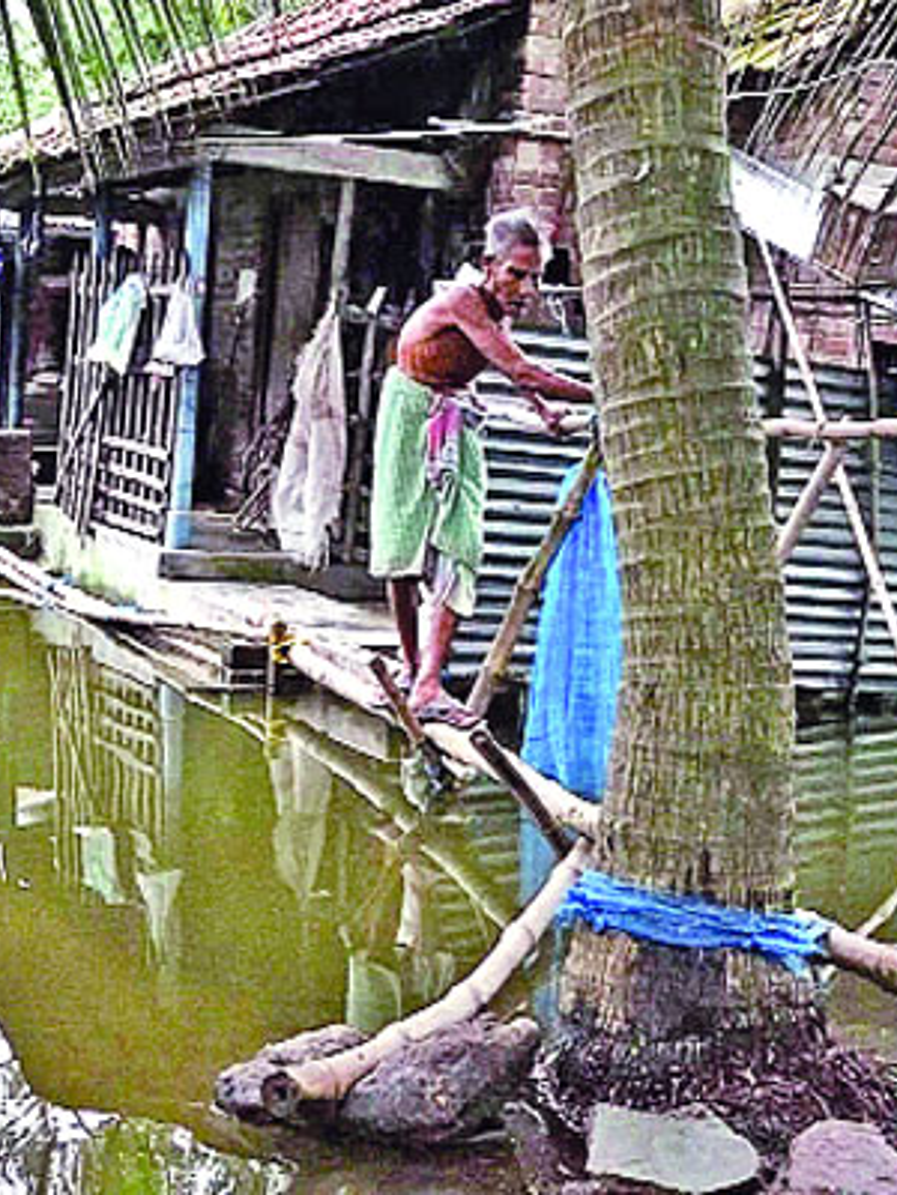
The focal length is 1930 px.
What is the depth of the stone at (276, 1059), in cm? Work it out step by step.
Endpoints: (212, 1095), (367, 1038)
Real size: about 36.1 cm
Size in pixels = sqrt((367 - 212)^2 + (1095 - 1038)^2) = 165 px
Depth = focal length * real size / size in pixels = 1930 * 36.1 / 165 = 422.3 cm
